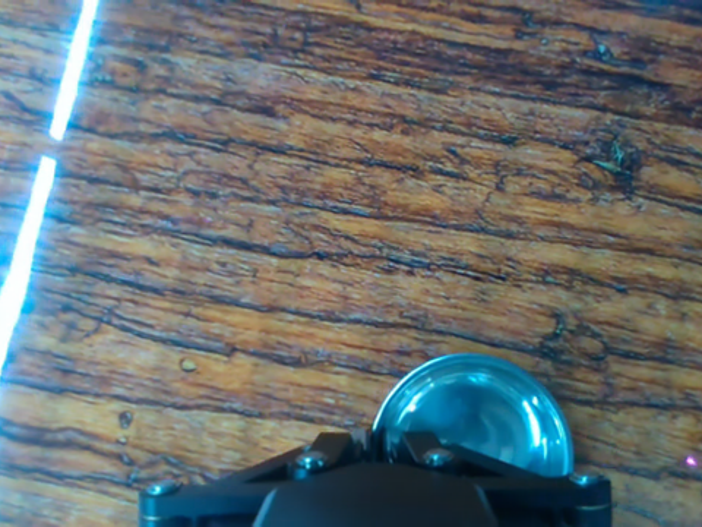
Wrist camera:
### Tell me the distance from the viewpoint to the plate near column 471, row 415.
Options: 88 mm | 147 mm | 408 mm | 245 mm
245 mm

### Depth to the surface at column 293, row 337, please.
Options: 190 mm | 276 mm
276 mm

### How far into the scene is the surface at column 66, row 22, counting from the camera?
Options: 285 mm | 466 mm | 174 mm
285 mm

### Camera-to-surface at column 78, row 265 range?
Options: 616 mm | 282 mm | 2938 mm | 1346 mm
282 mm

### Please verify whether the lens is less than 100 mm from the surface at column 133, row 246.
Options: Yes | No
No

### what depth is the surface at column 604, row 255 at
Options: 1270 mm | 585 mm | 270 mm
270 mm

